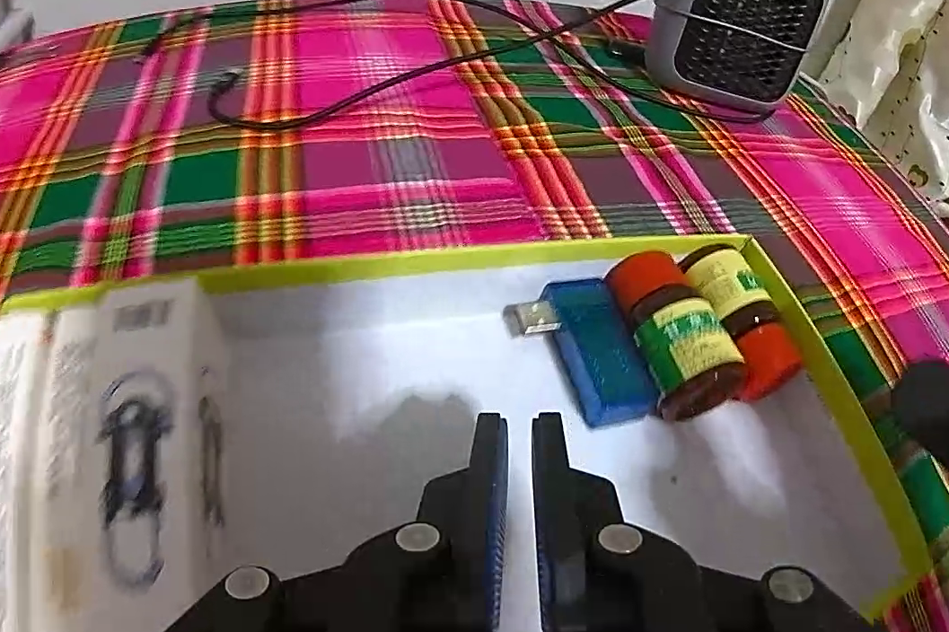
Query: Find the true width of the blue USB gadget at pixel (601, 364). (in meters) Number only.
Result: 0.026
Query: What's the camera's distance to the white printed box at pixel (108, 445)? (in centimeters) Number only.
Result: 9.6
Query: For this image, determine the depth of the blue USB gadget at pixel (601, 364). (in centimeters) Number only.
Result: 17.7
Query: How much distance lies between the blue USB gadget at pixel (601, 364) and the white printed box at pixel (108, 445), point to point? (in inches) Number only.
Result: 5.7
